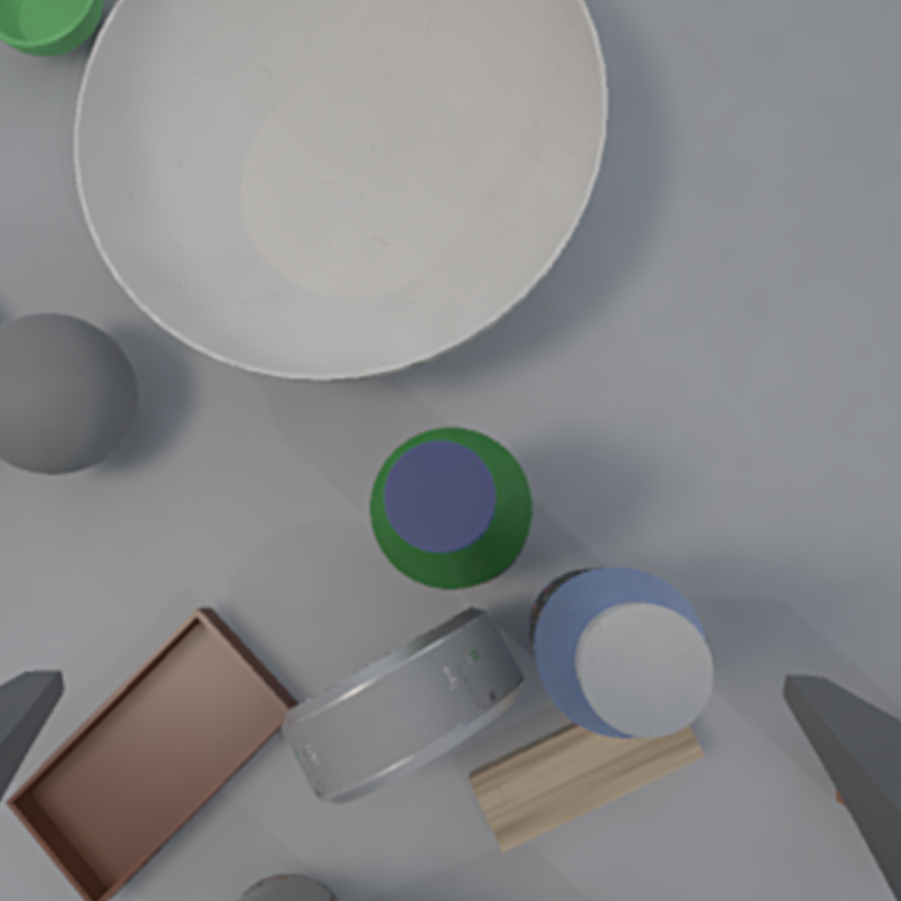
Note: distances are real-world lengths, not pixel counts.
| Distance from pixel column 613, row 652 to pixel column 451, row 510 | 5.6 centimetres |
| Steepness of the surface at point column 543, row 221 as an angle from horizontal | 47 deg |
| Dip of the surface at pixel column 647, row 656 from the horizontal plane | 0 deg |
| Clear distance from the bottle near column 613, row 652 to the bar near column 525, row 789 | 0.7 centimetres |
